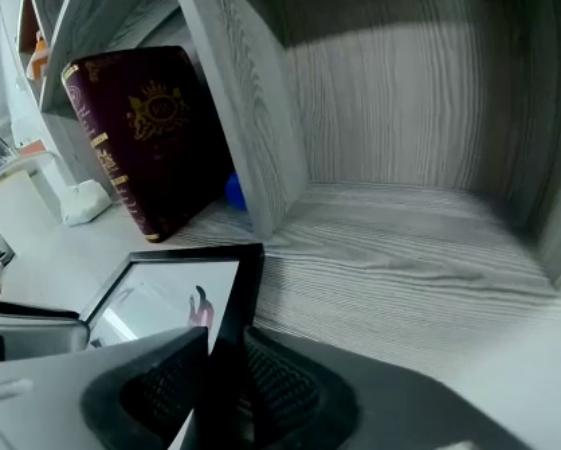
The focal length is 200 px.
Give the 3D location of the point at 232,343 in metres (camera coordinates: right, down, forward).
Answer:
(-0.025, 0.070, 0.106)

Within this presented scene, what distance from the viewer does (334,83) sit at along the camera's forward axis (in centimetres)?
19.6

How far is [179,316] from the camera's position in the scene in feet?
0.404

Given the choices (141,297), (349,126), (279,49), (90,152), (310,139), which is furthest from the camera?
(90,152)

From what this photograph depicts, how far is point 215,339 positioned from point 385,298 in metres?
0.109

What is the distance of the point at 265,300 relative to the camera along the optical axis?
13.4cm

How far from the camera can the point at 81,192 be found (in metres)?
0.332

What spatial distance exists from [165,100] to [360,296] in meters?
0.275

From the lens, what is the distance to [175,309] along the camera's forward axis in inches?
4.78

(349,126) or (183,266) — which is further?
(349,126)

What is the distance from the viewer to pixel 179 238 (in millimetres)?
215

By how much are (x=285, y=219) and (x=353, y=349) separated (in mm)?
134

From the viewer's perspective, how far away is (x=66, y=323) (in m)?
0.079

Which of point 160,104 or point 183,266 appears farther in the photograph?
point 160,104

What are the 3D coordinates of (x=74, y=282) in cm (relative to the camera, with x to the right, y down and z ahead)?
(-25.8, 7.6, 16.8)

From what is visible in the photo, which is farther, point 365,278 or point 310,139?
point 310,139

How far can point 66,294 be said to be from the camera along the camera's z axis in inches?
5.93

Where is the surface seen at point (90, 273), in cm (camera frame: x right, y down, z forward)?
(-23.7, 6.3, 18.1)

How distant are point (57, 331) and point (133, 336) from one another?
55mm

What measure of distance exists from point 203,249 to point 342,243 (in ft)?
0.387

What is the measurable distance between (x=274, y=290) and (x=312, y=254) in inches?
1.72

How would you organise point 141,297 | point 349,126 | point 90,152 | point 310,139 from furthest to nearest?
point 90,152 > point 310,139 > point 349,126 > point 141,297

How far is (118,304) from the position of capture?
0.128 metres
